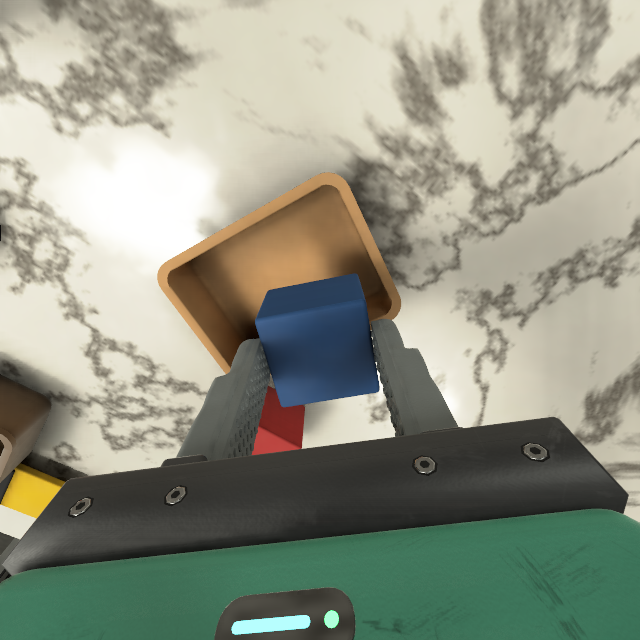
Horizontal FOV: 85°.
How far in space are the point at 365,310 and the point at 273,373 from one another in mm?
53

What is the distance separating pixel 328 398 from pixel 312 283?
0.194ft

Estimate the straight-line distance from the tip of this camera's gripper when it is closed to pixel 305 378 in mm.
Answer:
16

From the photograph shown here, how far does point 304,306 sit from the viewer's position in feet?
0.51

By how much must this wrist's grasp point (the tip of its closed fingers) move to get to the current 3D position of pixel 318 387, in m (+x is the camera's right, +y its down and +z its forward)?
(0.000, 0.019, 0.003)

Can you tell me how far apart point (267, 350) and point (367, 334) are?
46 millimetres

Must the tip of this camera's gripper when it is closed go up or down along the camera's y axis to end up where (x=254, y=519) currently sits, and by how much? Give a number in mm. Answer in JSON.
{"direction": "down", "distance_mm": 23}

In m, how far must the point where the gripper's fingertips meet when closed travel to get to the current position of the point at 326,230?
0.10

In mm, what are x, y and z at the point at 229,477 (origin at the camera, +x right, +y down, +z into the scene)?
(-19, 33, 73)

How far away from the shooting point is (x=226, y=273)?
24.9 centimetres

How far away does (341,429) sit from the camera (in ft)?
1.03

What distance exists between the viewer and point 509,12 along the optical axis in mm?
188

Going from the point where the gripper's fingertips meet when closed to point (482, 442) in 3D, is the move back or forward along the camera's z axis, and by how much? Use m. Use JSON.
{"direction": "back", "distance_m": 0.095}

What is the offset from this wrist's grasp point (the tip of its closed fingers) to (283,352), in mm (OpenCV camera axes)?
(-16, 2, -6)

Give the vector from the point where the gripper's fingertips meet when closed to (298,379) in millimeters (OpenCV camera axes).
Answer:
(-10, 15, 1)

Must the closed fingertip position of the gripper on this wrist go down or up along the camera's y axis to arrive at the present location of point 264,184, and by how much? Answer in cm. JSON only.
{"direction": "up", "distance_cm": 10.1}

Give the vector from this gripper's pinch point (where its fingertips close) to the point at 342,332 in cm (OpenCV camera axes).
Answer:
(1.0, -0.7, -1.0)

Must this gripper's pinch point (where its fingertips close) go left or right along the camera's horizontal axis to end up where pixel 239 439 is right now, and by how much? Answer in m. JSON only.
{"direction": "left", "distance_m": 0.025}

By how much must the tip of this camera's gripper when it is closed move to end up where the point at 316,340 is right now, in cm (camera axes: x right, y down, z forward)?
(-0.1, -0.4, -0.8)

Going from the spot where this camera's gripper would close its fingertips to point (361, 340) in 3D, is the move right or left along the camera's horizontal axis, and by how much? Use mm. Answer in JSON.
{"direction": "right", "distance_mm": 19}
